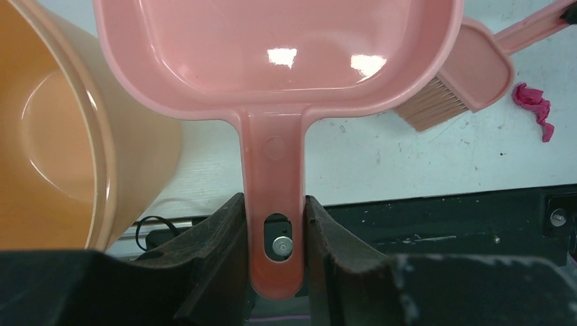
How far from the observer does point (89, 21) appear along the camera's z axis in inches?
13.94

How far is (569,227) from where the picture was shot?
47.7 centimetres

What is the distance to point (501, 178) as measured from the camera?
0.453 m

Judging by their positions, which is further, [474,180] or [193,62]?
[474,180]

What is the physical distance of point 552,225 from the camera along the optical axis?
0.473 m

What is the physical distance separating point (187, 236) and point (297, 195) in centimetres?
4.7

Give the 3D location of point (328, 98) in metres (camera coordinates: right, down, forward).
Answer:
(0.018, -0.030, 0.128)

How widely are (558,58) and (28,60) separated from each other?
27.35 inches

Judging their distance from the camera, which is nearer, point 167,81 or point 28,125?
point 167,81

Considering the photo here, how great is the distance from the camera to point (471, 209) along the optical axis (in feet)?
1.497

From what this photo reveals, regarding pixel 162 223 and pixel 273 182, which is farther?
pixel 162 223

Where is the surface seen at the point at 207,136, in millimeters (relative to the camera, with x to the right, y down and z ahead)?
(-105, -40, 394)

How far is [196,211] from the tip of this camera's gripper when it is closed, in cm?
29.0

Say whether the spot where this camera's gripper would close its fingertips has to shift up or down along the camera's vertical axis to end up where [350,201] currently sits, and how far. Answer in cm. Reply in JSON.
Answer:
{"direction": "down", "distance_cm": 3.4}

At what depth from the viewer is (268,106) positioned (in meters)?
0.116

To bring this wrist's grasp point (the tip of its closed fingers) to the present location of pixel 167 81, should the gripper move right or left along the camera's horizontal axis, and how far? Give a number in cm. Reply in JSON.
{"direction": "left", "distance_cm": 5.0}

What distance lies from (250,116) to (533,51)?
50.7 centimetres

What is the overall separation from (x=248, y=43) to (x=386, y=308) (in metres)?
0.127

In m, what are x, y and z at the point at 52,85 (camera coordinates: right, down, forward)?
(-0.287, -0.099, 0.357)

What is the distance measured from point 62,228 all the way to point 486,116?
573 millimetres

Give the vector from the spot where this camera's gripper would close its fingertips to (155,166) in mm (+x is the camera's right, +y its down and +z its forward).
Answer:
(-123, -18, 136)

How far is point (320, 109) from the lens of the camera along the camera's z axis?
0.375ft

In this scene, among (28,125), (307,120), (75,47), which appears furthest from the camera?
(28,125)

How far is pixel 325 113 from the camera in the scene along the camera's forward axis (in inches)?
4.48

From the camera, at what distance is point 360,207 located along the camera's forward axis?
0.435 meters

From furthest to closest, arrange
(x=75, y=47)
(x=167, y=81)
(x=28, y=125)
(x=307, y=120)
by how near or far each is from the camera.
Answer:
(x=28, y=125) → (x=75, y=47) → (x=167, y=81) → (x=307, y=120)

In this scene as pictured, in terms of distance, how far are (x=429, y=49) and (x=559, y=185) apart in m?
0.526
